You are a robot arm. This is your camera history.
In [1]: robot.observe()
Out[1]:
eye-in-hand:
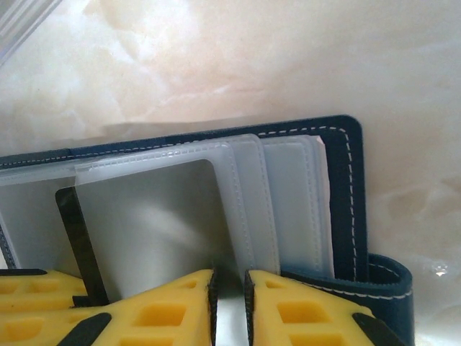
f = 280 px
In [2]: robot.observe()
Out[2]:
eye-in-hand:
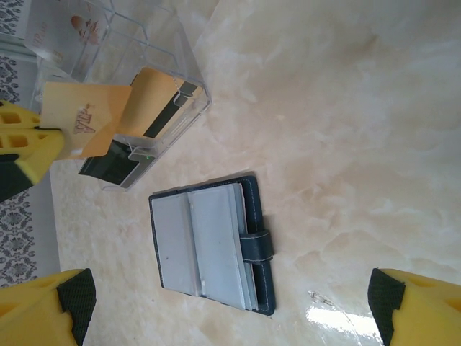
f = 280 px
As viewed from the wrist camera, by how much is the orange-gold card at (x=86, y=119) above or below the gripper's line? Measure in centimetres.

Up: 2.0 centimetres.

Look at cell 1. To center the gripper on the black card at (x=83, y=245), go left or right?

Left.

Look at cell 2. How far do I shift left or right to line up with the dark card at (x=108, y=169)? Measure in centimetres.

Left: 14.2 centimetres.

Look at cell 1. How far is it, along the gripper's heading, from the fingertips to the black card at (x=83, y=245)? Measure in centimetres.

2.0 centimetres.

